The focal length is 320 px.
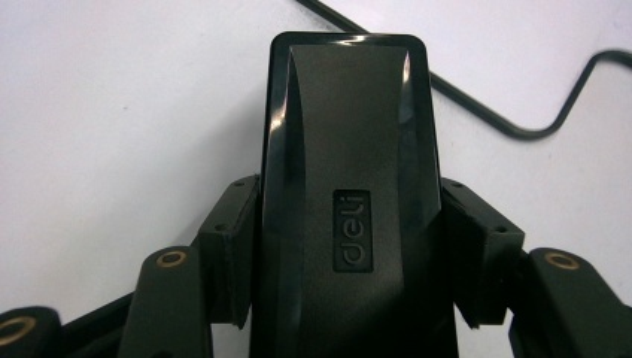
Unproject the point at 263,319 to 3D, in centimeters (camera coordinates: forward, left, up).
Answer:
(7.3, 1.2, -3.2)

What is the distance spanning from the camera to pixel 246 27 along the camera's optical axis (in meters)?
0.17

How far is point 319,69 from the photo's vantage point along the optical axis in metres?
0.09

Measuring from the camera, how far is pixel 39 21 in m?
0.16

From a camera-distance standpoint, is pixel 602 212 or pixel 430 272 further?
pixel 602 212

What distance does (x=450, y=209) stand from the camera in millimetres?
77

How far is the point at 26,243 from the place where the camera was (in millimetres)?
126

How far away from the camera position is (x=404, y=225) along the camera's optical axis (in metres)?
0.08

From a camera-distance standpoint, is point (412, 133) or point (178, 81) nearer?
point (412, 133)

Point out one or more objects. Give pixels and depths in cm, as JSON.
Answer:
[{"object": "black eraser", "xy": [351, 149], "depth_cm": 8.2}]

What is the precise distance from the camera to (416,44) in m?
0.09

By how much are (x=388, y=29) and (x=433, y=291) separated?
0.14 meters

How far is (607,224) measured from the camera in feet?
0.46

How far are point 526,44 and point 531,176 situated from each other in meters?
0.08

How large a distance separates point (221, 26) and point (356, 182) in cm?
13.4

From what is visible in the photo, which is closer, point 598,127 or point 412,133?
point 412,133

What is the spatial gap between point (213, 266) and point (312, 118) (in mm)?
43

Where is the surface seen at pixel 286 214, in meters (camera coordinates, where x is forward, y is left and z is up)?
(0.078, 0.007, -0.008)
